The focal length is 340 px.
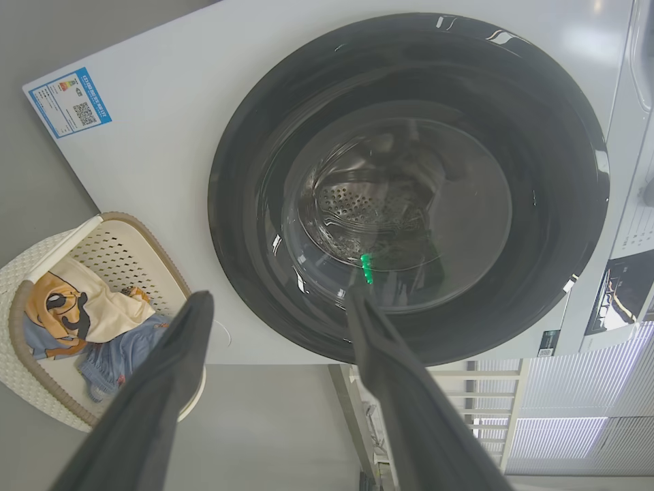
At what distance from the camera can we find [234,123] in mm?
358

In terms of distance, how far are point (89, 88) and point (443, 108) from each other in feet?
1.353

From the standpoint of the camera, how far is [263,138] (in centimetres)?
37.1

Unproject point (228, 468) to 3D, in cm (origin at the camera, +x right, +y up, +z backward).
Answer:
(-23.7, -54.1, -79.2)

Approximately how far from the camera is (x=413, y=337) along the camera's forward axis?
0.523m

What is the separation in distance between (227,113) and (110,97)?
0.150 meters

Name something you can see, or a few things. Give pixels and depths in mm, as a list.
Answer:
- door [534,123]: 350 mm

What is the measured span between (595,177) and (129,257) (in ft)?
1.882

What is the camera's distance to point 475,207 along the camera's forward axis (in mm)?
445

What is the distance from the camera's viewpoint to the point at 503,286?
1.517 feet

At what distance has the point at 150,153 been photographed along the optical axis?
414 millimetres

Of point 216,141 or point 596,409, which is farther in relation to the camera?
point 596,409

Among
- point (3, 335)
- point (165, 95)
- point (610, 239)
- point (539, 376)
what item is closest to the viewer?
point (3, 335)

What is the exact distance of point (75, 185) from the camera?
1.535 feet

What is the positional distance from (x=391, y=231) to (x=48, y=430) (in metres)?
0.527

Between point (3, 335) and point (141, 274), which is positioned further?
point (141, 274)

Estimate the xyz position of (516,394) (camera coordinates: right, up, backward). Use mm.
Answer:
(903, -717, -1717)

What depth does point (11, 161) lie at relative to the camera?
377 millimetres
